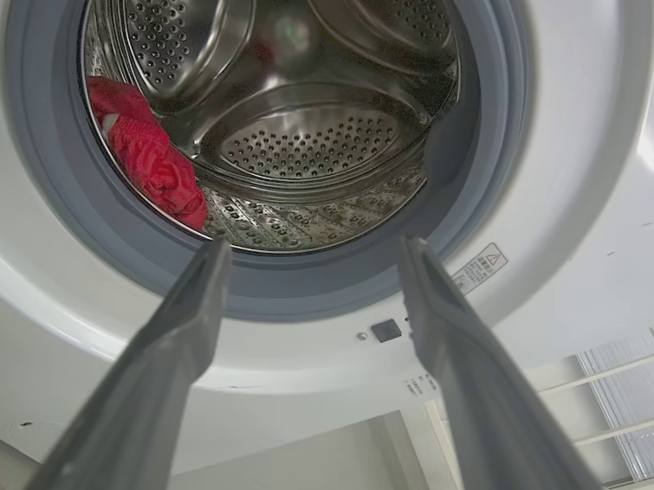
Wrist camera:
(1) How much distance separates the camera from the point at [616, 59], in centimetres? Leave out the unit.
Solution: 25.4
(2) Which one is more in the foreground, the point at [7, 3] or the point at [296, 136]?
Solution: point at [7, 3]
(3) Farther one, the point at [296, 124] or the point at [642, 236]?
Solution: point at [296, 124]
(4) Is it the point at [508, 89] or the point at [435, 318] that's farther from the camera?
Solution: point at [508, 89]
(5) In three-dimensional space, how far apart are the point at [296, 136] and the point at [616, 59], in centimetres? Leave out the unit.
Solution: 49.4
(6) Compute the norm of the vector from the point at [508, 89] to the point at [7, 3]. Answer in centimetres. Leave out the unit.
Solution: 30.8
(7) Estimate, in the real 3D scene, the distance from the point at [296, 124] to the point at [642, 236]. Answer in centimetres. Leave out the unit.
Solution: 49.5
